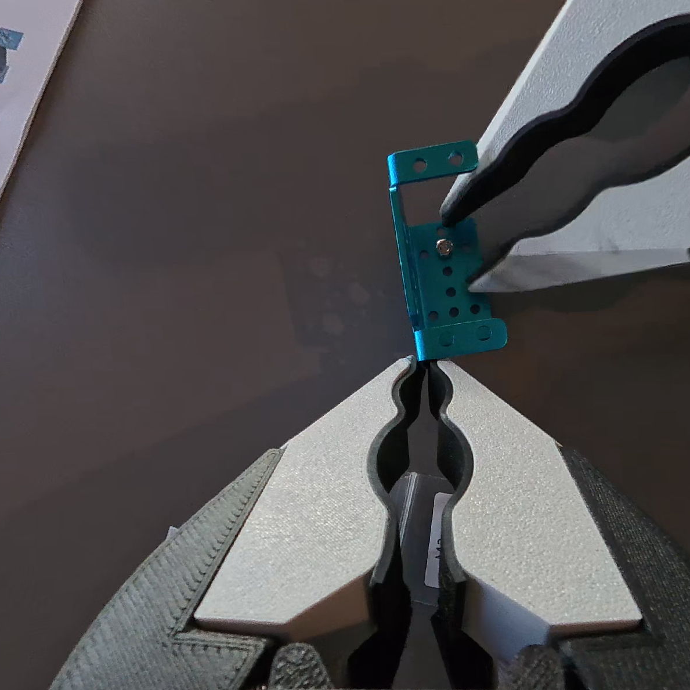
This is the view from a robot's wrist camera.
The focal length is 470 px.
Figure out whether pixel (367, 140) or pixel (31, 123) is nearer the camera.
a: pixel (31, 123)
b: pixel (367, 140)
b: pixel (367, 140)
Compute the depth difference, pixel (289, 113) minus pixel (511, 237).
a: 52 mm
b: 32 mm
b: 32 mm
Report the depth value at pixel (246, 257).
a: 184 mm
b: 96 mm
a: 184 mm
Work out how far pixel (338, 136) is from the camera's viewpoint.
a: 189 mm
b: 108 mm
a: 189 mm
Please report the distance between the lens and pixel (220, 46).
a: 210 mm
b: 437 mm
a: 210 mm
